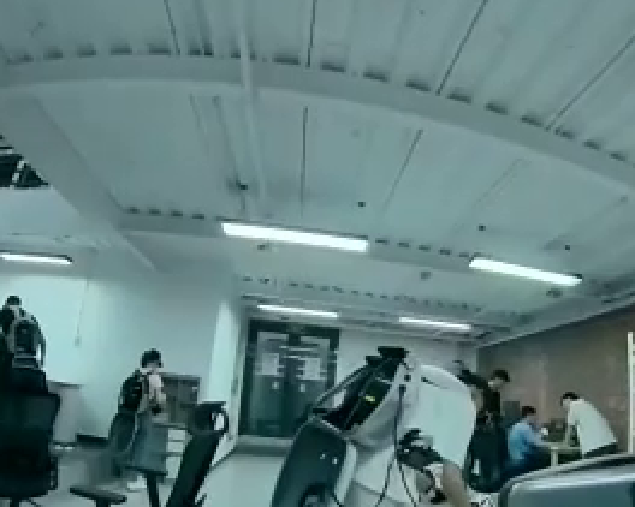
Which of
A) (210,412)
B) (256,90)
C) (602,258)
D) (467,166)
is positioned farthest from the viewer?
(602,258)

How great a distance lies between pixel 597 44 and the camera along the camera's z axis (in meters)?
1.400

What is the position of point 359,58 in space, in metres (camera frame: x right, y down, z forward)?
(0.192, -1.041, 1.896)

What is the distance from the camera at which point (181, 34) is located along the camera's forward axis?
1.853 metres

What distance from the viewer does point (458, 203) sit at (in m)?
2.957

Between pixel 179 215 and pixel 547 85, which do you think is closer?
pixel 547 85

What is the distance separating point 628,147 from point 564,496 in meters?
2.737

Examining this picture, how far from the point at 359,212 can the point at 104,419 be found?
3.913 m

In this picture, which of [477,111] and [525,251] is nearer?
[477,111]

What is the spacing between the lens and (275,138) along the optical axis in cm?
259.4

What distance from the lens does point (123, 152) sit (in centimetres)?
288.4

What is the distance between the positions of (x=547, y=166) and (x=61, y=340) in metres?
5.611

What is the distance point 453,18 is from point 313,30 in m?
0.664

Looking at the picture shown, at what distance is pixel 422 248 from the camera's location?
3.887 m

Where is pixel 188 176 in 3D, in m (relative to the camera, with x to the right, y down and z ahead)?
(-1.088, -0.668, 3.156)

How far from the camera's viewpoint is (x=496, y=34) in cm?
156.3

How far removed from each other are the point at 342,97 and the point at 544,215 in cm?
206.1

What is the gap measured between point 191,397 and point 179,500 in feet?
10.269

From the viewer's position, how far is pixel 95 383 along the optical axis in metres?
4.165

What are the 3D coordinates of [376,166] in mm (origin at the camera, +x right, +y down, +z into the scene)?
(424, -654, 2732)

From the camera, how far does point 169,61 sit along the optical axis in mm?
1947

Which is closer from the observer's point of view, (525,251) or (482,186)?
(482,186)

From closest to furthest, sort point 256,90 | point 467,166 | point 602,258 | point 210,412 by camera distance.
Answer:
point 210,412
point 256,90
point 467,166
point 602,258
